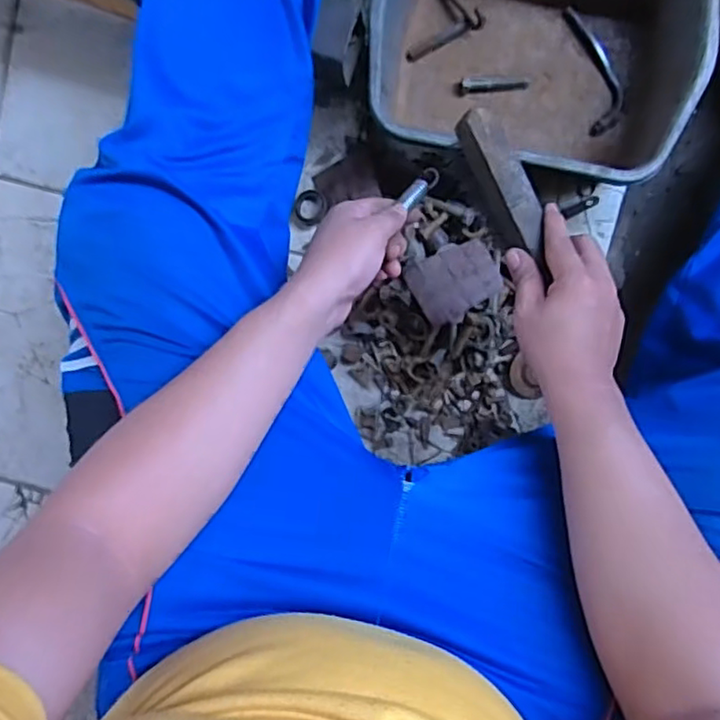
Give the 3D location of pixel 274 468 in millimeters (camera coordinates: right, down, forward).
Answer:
(-67, 87, 479)

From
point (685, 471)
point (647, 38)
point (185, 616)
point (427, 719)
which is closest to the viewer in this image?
point (427, 719)

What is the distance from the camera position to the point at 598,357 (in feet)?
1.632

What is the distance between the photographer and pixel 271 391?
0.479 meters

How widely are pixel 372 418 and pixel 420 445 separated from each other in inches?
2.84

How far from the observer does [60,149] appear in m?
0.846

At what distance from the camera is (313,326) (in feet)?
1.610

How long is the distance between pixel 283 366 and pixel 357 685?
9.32 inches

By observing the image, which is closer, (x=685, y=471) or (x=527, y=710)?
(x=527, y=710)

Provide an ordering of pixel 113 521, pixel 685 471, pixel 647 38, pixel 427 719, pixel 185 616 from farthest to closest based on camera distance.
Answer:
1. pixel 647 38
2. pixel 685 471
3. pixel 185 616
4. pixel 113 521
5. pixel 427 719

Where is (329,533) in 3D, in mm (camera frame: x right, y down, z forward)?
(-24, 138, 472)

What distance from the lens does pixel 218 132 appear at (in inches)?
21.44

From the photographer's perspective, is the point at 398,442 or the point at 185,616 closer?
the point at 185,616

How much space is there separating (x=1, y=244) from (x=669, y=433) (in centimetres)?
83.6

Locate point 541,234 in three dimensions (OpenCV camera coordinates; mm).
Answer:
(156, -104, 541)

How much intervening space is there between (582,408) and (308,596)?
0.257 meters

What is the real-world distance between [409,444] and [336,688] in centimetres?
47.9

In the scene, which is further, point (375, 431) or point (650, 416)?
point (375, 431)

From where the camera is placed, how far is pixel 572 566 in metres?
0.463

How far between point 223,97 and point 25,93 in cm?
44.6

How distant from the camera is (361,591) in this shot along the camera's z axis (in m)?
0.459

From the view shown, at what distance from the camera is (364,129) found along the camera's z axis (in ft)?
2.612

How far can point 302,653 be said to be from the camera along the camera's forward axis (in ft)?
1.200
